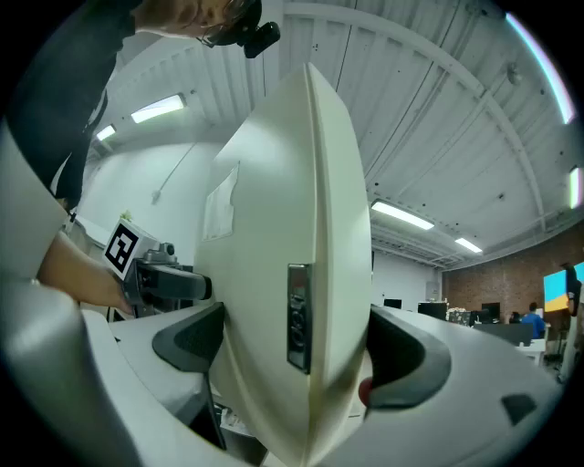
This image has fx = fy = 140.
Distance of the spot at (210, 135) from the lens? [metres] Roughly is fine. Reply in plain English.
The spot at (210, 135) has a depth from the camera of 1.4 metres.
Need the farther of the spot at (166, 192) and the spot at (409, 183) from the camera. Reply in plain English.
As for the spot at (166, 192) and the spot at (409, 183), the farther away is the spot at (409, 183).
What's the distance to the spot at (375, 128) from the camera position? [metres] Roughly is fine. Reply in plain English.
The estimated depth of the spot at (375, 128) from the camera is 1.2 metres.
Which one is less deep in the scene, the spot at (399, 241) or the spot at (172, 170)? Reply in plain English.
Of the spot at (399, 241) and the spot at (172, 170), the shallower in depth is the spot at (172, 170).
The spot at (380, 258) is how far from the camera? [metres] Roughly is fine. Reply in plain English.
The distance from the camera to the spot at (380, 258) is 4.1 metres.
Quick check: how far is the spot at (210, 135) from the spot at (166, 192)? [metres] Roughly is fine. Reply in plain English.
As the crow flies, the spot at (210, 135) to the spot at (166, 192) is 1.0 metres.
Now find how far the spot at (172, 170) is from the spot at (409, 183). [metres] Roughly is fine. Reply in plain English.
From the spot at (409, 183) to the spot at (172, 170) it is 3.2 metres.
